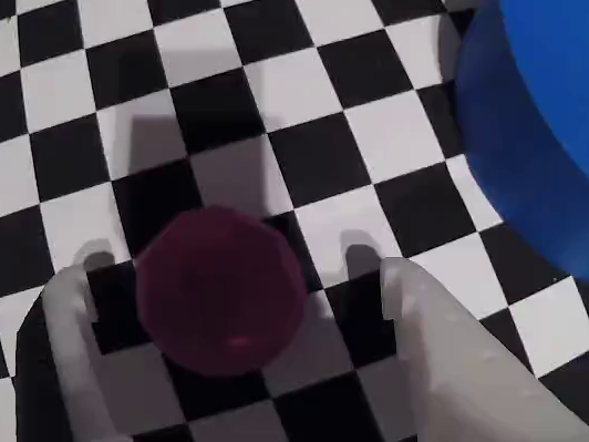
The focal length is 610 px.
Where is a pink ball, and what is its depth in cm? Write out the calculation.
Position in the image: (220, 286)
Endpoints: (161, 232), (279, 350)
Size in the image = sqrt((279 - 161)^2 + (350 - 232)^2) = 167 px
Physical size ≈ 3.2 cm
Depth = focal length * physical size / size in the image = 610 * 3.2 / 167 = 11.7 cm
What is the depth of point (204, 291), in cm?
10.6
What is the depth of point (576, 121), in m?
0.158
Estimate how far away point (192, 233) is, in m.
0.111
